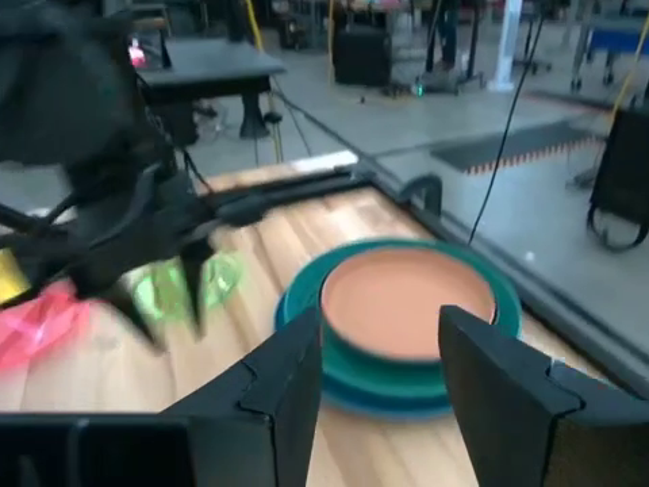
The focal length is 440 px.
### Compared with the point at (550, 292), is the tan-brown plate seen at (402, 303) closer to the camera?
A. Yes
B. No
A.

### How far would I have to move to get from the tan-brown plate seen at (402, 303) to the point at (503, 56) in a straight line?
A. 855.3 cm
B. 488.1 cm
B.

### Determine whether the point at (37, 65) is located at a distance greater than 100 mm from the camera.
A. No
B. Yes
B.

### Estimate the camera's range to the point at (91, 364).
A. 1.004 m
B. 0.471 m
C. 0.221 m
B.

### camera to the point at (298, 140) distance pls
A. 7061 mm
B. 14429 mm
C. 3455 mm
C.

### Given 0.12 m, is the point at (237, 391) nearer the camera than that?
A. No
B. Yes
B.

